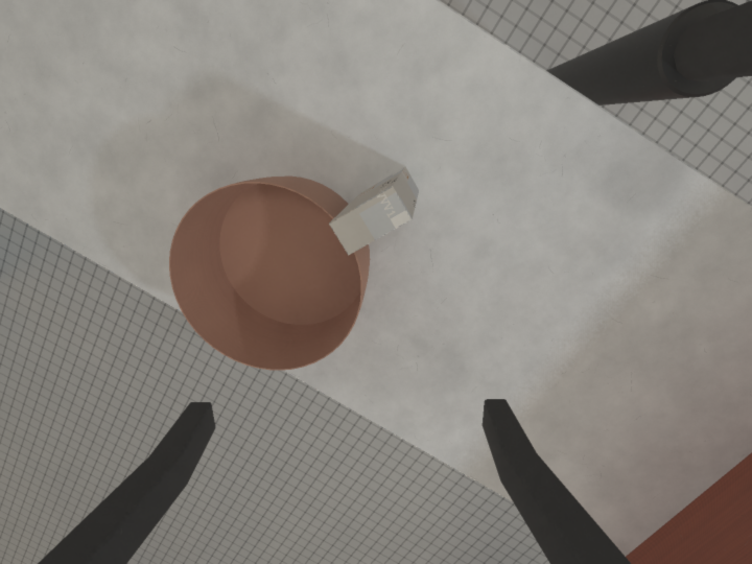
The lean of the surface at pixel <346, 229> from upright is 90°.
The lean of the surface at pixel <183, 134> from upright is 90°.
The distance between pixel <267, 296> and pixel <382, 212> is 11.6 inches.
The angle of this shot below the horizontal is 69°.
